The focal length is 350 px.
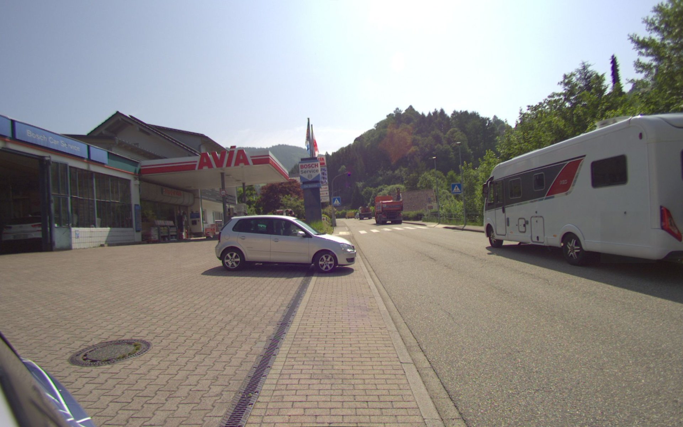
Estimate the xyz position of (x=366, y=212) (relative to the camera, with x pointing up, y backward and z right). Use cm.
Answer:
(-7, -7742, 652)

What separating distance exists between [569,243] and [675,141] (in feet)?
10.1

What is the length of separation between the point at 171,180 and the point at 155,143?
833 centimetres

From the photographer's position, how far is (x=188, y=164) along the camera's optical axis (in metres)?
21.2

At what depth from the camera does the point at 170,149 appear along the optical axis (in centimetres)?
2939

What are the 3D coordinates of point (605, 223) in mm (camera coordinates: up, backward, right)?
(-220, -6816, 5171)

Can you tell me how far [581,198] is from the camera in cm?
748

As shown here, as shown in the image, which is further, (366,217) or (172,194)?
(366,217)

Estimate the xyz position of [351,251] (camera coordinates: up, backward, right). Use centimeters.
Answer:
(-101, -940, 41)

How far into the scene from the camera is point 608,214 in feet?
22.1

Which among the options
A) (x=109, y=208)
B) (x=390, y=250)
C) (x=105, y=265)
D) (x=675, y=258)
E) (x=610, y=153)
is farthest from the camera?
(x=109, y=208)

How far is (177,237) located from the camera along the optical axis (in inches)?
1012

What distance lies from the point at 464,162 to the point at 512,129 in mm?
9105

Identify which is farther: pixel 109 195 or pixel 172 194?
pixel 172 194

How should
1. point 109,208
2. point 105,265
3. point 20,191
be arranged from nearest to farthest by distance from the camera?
point 105,265 < point 109,208 < point 20,191

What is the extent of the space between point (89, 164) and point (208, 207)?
17354mm

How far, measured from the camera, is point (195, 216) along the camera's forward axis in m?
29.1

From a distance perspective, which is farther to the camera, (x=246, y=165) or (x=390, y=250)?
(x=246, y=165)

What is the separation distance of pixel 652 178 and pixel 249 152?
19.0 m

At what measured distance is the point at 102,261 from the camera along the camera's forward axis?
36.5 feet

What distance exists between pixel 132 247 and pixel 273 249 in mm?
10661

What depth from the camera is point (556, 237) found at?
8.40 metres

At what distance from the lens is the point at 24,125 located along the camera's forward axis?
13.5 m
